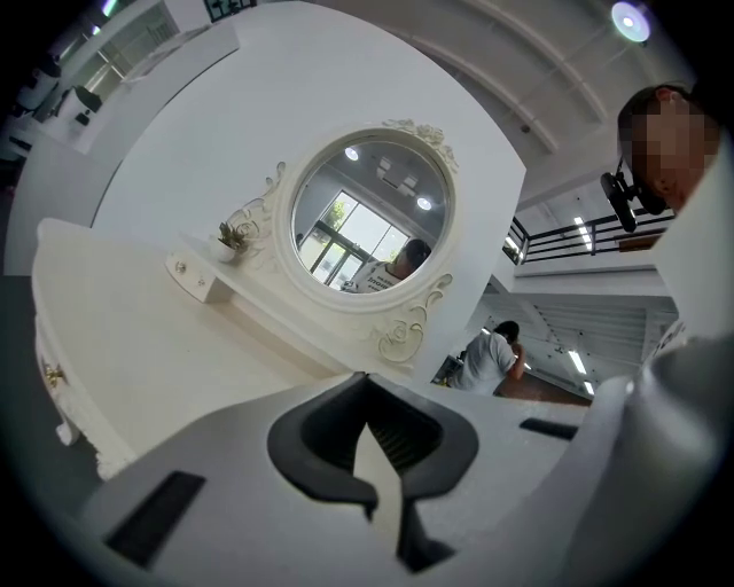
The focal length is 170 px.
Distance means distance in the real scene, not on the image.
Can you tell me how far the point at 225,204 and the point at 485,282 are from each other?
885 mm

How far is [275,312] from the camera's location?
0.329m

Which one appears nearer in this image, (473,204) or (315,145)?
(315,145)

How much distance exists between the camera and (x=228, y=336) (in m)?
0.282

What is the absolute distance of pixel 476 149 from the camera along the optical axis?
503mm

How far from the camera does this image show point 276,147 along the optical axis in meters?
0.402

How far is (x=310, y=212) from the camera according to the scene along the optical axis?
46.5cm

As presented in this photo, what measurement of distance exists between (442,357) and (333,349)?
0.382 meters

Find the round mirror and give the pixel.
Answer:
(371, 212)

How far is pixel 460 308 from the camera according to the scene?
1.731 feet

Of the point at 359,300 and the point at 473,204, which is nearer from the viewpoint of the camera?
the point at 359,300

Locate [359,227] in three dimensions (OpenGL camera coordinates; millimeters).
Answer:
(-19, 189, -493)

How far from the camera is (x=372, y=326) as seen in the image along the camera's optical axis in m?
0.458

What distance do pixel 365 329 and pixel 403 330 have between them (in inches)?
4.03

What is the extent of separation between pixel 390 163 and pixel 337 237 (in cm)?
31.7

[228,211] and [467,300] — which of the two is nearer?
[228,211]

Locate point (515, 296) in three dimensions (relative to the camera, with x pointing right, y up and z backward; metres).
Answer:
(2.509, -0.087, -2.375)

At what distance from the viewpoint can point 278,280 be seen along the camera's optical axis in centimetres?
42.8
